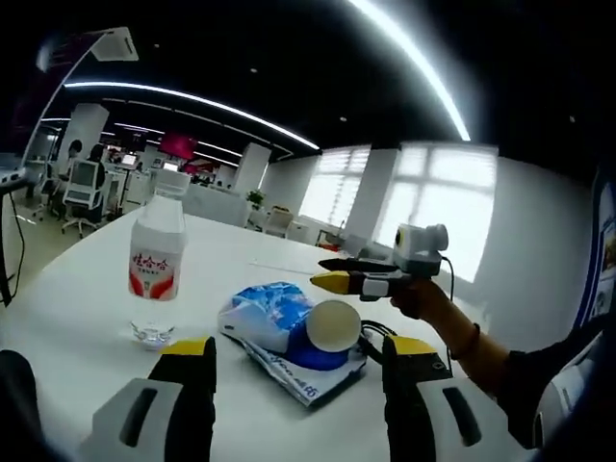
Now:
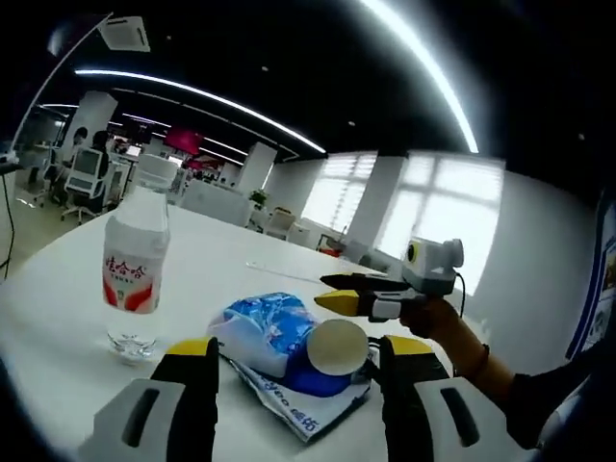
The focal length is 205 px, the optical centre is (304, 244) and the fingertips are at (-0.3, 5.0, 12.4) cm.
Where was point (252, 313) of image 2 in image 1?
[257, 298]
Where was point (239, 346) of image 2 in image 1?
[246, 328]
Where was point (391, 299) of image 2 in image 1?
[379, 278]
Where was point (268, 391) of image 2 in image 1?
[273, 363]
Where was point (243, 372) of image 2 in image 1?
[252, 348]
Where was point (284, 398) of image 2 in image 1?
[288, 369]
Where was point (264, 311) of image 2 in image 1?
[268, 297]
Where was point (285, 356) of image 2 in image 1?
[286, 332]
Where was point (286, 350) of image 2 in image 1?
[287, 327]
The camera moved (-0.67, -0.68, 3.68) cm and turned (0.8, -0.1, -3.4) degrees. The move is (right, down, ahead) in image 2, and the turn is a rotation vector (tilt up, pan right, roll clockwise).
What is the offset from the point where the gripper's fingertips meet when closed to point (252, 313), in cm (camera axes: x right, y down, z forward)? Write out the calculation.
Same point in image 1: (257, 298)
Lens distortion: too large to triangulate
Depth ≈ 19.8 cm
Right of the camera ≈ -5.3 cm
Down from the camera ≈ 7.1 cm
Offset = (right, down, depth) - fingertips = (-5.3, 7.1, 19.8) - (-0.3, 5.0, 12.4) = (-5.0, 2.1, 7.4) cm
Between the fingers? no
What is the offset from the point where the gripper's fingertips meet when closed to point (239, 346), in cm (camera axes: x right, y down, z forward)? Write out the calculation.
Same point in image 1: (246, 328)
Lens distortion: too large to triangulate
Depth ≈ 17.7 cm
Right of the camera ≈ -6.4 cm
Down from the camera ≈ 10.1 cm
Offset = (right, down, depth) - fingertips = (-6.4, 10.1, 17.7) - (-0.3, 5.0, 12.4) = (-6.1, 5.1, 5.3) cm
Between the fingers? no
